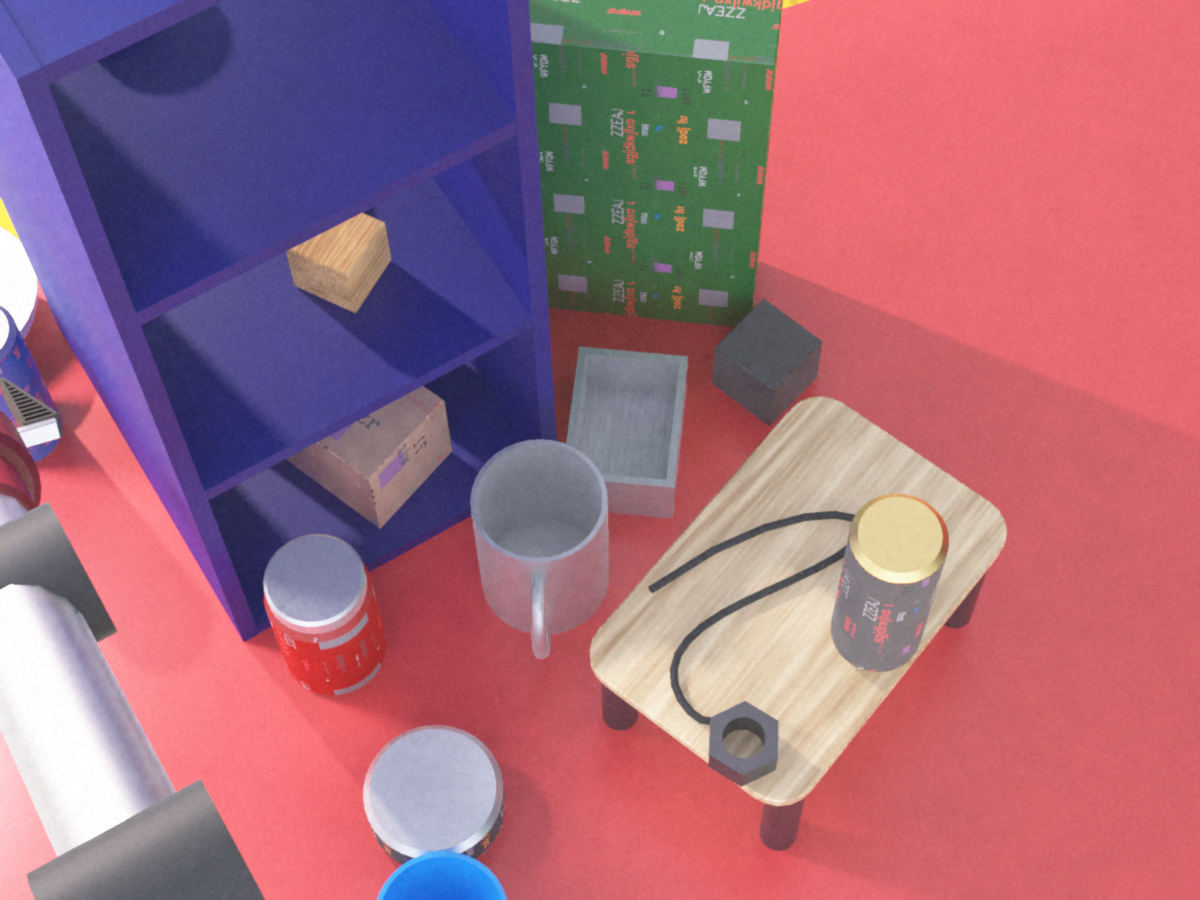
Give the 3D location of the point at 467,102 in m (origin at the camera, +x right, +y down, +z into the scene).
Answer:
(-0.068, -0.177, 1.120)

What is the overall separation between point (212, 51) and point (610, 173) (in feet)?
1.033

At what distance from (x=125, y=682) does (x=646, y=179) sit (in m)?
0.459

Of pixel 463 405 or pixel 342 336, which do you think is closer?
pixel 342 336

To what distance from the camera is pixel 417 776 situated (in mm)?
1333

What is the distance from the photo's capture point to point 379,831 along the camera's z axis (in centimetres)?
131.9

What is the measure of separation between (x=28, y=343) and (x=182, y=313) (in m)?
0.274

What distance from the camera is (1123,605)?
4.649 ft

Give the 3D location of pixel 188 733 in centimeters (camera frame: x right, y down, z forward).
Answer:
(-25.9, 17.9, 138.4)

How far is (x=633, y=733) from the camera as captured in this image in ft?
4.530

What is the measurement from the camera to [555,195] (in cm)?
140.1

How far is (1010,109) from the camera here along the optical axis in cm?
160.0

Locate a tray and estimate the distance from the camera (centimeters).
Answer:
(631, 425), 147.9 centimeters

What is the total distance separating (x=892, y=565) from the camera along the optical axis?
3.807 ft

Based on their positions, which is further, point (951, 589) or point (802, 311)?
point (802, 311)

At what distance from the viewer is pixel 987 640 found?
4.616ft

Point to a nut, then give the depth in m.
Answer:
(747, 722), 1.249 m

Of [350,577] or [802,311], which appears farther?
[802,311]

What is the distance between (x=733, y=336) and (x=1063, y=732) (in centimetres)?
33.2
